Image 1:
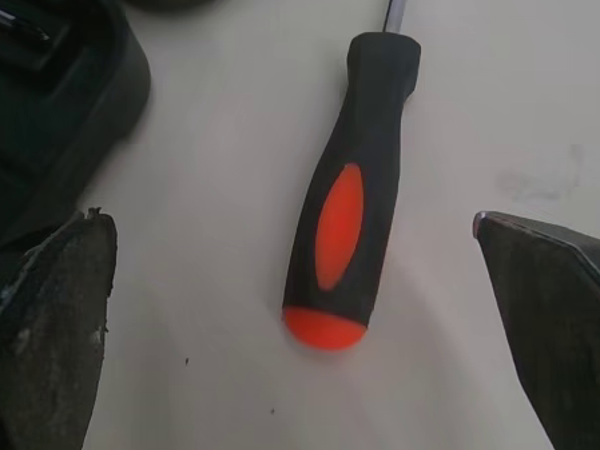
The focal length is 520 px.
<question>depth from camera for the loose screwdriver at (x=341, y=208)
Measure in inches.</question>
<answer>5.5 inches</answer>
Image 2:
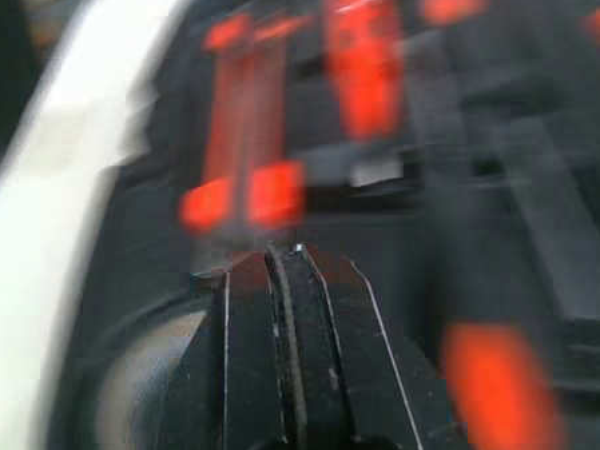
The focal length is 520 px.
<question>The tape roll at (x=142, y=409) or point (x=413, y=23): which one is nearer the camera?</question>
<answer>The tape roll at (x=142, y=409)</answer>
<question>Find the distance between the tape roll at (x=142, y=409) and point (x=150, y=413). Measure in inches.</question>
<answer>0.1 inches</answer>
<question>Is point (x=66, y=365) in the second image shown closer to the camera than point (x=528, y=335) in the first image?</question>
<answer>No</answer>
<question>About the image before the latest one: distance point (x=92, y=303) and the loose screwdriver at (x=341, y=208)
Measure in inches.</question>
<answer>2.9 inches</answer>
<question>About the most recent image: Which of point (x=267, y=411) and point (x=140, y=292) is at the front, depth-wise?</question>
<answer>Point (x=267, y=411)</answer>
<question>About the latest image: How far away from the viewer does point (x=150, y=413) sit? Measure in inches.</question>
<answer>4.7 inches</answer>
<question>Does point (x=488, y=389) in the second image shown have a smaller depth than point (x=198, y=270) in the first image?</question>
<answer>Yes</answer>
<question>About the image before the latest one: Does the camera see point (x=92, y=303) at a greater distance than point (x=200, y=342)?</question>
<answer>No</answer>
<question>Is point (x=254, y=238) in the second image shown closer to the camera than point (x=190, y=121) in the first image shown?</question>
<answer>Yes</answer>
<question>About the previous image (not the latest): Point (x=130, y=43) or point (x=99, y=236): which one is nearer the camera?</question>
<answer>Point (x=99, y=236)</answer>
